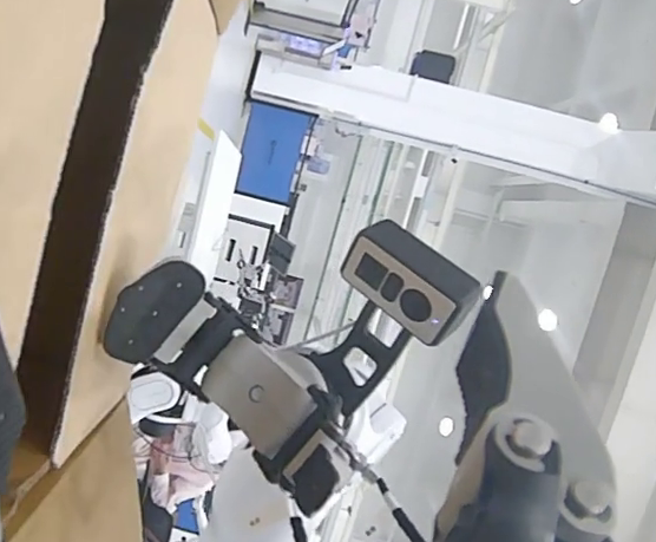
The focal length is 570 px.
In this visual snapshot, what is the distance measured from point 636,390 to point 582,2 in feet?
12.347

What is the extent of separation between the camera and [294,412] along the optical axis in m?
0.285

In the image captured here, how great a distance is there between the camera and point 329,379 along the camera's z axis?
1.128 ft

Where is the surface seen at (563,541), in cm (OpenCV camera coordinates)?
(3.2, 3.8, 8.6)

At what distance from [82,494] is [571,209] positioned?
21.234 feet

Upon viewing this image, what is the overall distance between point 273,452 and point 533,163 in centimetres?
577.0

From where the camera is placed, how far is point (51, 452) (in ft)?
0.795

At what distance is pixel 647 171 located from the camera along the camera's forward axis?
4.968 m

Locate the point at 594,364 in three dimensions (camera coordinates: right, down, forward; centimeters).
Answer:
(234.9, 83.6, 560.8)

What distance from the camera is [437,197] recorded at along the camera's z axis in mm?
7005

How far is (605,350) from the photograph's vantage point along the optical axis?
5.516 m

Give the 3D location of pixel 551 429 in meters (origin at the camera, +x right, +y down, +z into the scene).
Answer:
(0.033, 0.024, 0.094)

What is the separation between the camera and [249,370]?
0.292 m

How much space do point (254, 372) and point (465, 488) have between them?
0.697 feet

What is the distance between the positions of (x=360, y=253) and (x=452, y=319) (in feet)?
0.187

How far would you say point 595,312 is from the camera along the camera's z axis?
5.710 meters

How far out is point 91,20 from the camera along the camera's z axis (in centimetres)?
14.6

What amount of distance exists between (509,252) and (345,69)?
2.718 meters
